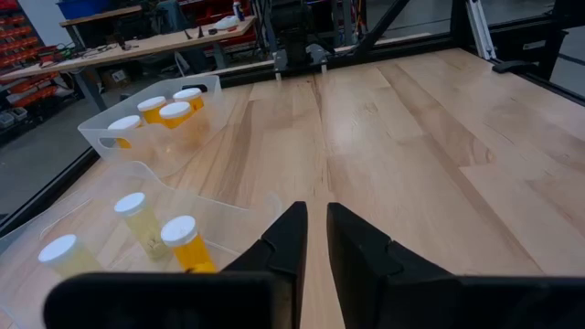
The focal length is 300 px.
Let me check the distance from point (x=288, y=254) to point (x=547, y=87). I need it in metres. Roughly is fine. 0.56
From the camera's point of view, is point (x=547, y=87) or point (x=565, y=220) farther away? point (x=547, y=87)
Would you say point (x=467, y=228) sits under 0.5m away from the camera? Yes.
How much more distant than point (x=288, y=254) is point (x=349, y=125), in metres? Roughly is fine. 0.38
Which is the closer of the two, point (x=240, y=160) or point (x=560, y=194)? point (x=560, y=194)
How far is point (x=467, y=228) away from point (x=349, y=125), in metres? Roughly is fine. 0.24
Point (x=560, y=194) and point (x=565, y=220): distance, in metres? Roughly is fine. 0.04
